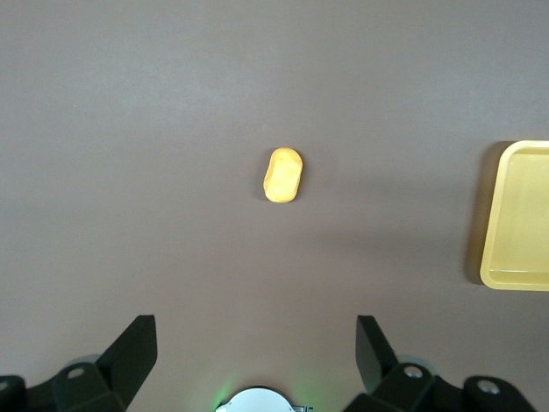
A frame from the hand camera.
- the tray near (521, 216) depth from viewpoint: 588 mm.
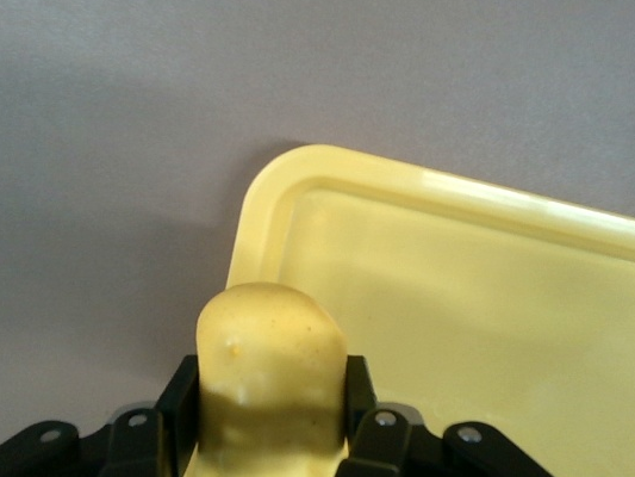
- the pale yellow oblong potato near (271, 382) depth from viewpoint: 145 mm.
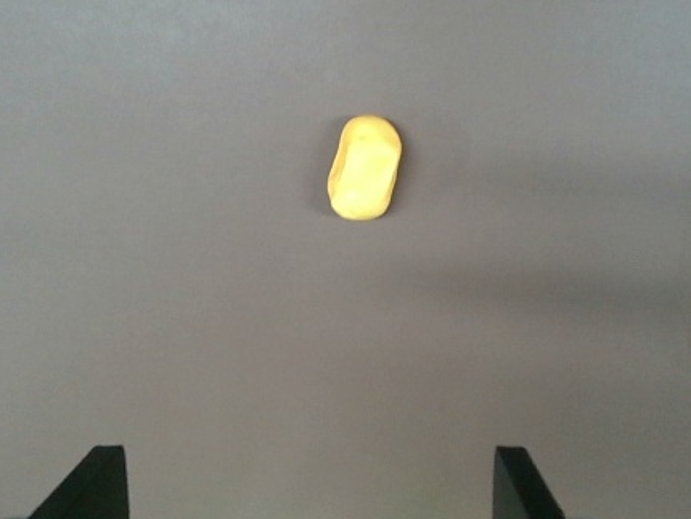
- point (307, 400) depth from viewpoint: 660 mm.
